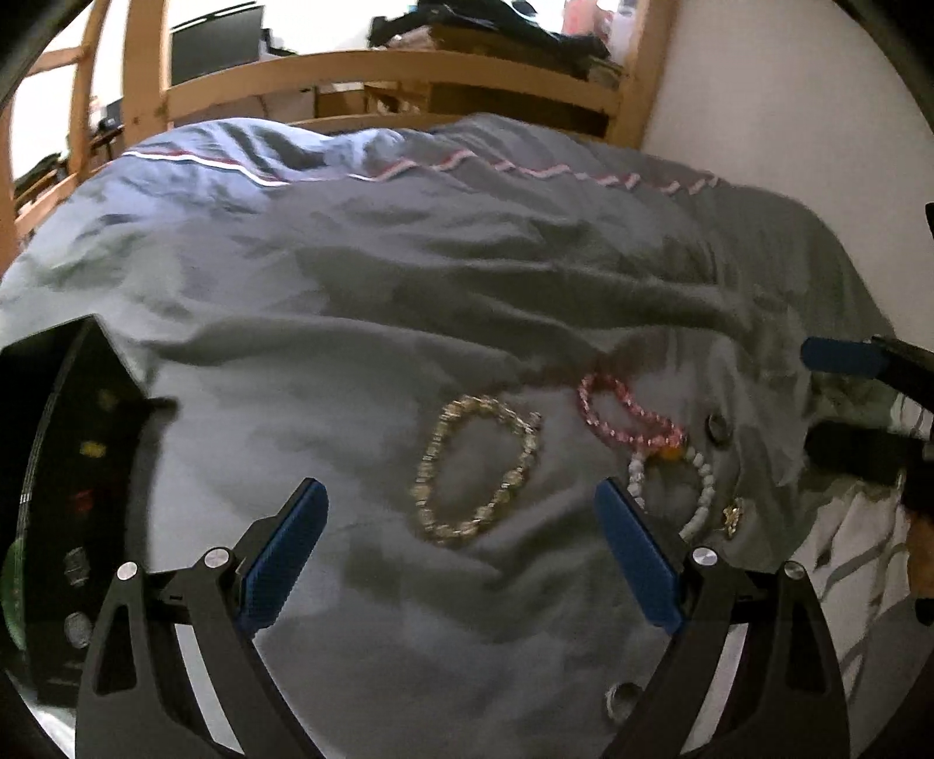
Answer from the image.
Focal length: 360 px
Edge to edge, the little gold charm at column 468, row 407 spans 0.04 m.
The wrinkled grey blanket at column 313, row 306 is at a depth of 0.19 m.
